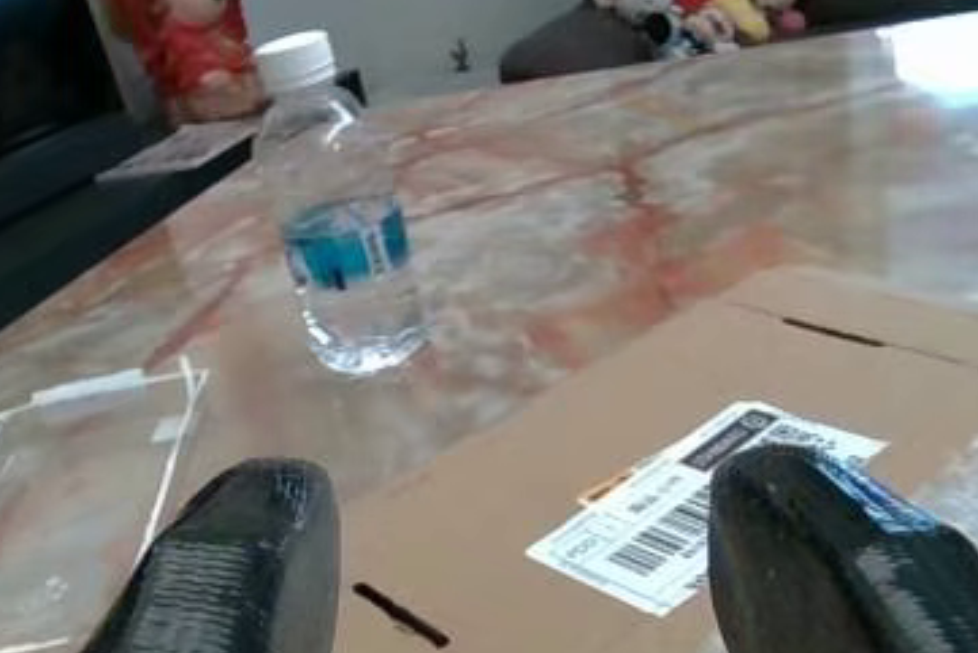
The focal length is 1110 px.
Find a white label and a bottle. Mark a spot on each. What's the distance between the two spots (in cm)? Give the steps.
White label: at (632, 545), depth ≈ 29.5 cm
Bottle: at (318, 153), depth ≈ 43.0 cm
Difference across the image ≈ 16.9 cm
Depth difference = 43.0 − 29.5 = 13.5 cm
Total distance = √(difference across the image² + depth difference²) = √(16.9² + 13.5²) = 21.6 cm
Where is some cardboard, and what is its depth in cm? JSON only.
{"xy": [470, 640], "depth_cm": 26.9}
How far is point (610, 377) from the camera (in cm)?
38.0
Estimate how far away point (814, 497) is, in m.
0.084
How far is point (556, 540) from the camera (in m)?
0.304
